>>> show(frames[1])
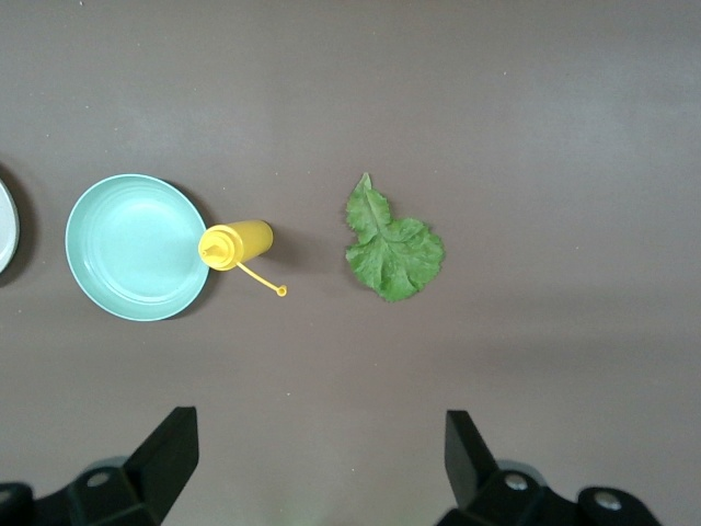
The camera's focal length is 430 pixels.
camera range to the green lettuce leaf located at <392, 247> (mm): 563
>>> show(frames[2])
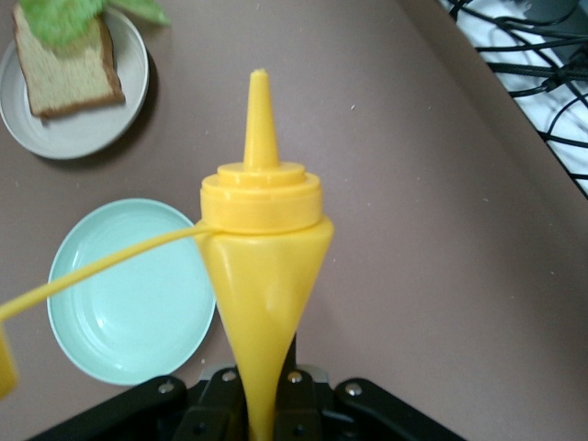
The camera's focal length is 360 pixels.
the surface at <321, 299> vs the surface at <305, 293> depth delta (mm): 263
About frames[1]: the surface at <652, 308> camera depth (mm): 566
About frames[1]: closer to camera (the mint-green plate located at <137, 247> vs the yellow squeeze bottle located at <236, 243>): yellow squeeze bottle
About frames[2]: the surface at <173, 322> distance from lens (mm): 392
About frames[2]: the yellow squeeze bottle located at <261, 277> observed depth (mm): 110
